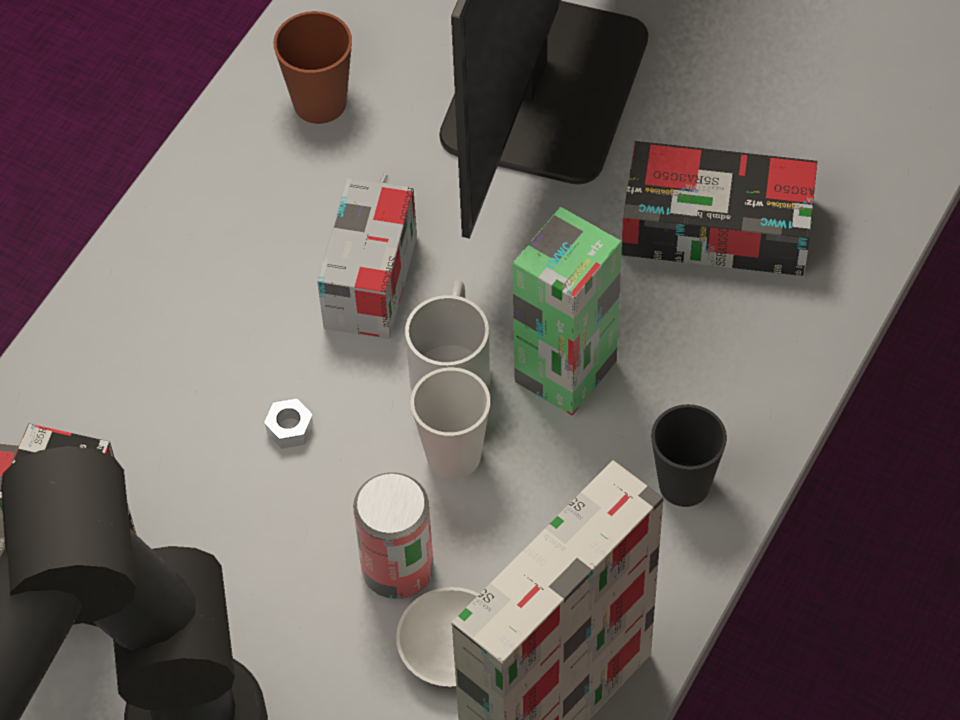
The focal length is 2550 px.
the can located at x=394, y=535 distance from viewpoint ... 7.2 ft.
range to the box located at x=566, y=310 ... 7.4 ft.
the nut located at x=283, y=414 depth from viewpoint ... 7.8 ft.
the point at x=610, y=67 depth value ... 8.5 ft.
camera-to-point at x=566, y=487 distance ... 7.7 ft.
